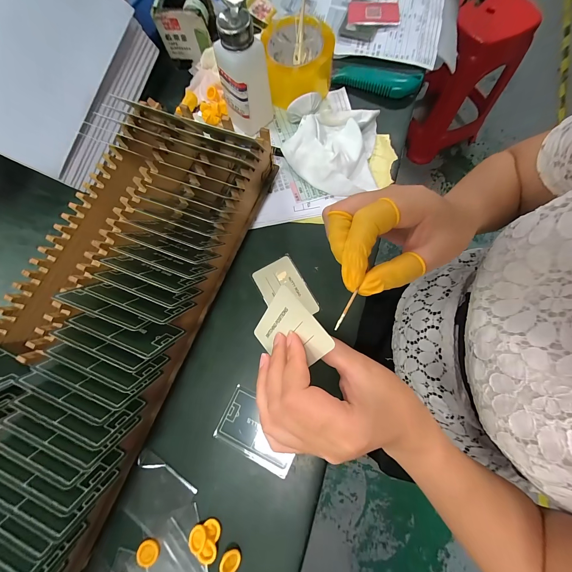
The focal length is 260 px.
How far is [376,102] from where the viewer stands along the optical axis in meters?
0.395

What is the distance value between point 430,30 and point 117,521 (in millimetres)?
799

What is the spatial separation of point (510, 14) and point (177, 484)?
4.735 ft

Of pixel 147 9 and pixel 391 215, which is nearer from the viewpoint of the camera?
pixel 391 215

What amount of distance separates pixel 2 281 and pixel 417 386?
0.575m

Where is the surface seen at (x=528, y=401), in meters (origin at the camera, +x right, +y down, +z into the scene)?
(0.178, 0.085, 0.187)

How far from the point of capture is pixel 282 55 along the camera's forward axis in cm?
39.0

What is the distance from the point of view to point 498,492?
217mm

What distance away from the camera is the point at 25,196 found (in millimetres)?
375

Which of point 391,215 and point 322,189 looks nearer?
point 391,215

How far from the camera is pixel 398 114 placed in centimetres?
39.6

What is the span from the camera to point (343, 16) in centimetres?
44.3

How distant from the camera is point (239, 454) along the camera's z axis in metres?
0.276

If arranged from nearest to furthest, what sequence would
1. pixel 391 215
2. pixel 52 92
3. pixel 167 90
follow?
1. pixel 391 215
2. pixel 52 92
3. pixel 167 90

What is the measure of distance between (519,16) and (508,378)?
3.982 ft

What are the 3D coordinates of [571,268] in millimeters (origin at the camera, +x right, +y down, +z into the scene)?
(222, -14, 198)

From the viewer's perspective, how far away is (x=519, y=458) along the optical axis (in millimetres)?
198

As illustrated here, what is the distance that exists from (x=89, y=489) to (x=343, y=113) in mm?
497

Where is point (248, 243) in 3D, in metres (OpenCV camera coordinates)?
(-0.050, -0.057, 0.343)

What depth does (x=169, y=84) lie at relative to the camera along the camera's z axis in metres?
0.427

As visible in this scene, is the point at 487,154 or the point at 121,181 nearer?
the point at 121,181

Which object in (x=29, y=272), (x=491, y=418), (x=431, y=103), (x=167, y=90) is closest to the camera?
(x=491, y=418)

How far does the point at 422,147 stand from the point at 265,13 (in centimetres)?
93.9
